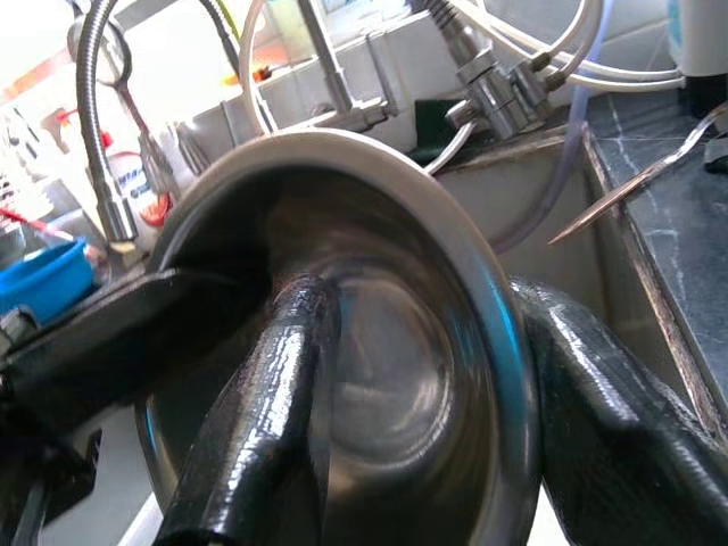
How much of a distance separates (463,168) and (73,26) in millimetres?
481

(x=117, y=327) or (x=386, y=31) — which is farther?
(x=386, y=31)

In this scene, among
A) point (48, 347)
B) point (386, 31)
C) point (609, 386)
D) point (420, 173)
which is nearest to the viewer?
point (609, 386)

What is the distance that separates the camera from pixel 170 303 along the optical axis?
13.8 centimetres

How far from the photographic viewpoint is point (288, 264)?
149 millimetres

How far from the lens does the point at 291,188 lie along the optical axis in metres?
0.121

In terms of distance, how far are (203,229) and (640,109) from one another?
14.47 inches

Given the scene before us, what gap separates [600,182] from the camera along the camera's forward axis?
320 millimetres

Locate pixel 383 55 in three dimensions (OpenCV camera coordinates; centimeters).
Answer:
(2.0, -21.7, 44.2)

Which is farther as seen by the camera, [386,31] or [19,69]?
[19,69]

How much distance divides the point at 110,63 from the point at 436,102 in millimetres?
392

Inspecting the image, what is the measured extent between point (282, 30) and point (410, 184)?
0.493m

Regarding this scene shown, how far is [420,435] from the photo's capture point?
0.415 ft

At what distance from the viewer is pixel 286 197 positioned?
12.7 centimetres

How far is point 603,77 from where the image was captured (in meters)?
0.351

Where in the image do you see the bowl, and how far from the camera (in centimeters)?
[387,363], 13.8 centimeters

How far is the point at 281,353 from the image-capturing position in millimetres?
68

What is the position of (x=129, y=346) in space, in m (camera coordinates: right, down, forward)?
(-0.069, 0.021, 0.133)
